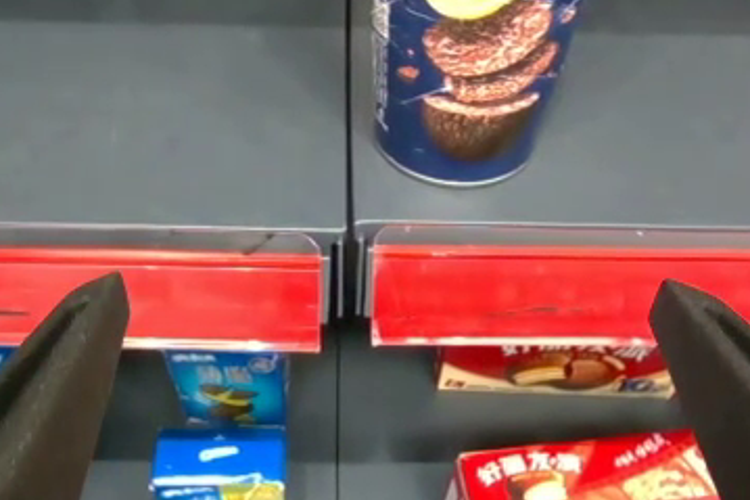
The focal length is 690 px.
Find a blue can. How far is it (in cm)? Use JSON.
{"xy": [477, 3], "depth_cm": 23.3}
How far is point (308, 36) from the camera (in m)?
0.343
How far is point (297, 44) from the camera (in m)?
0.338
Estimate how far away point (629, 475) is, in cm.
52.0
